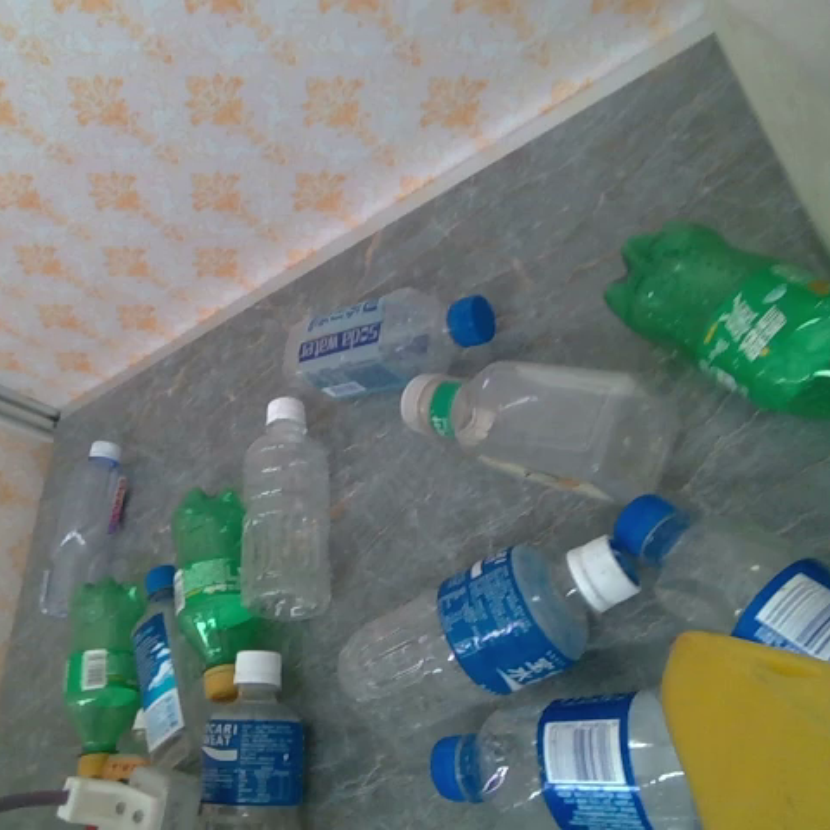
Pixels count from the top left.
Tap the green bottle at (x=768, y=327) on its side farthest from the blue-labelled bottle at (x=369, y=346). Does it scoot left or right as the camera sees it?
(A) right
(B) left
B
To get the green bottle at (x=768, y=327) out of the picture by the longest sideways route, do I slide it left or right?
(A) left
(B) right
A
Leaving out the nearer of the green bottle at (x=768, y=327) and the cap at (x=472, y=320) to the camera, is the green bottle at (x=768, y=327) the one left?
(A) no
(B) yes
A
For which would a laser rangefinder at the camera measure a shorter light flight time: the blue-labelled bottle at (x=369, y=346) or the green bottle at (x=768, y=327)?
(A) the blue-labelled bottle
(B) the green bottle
B
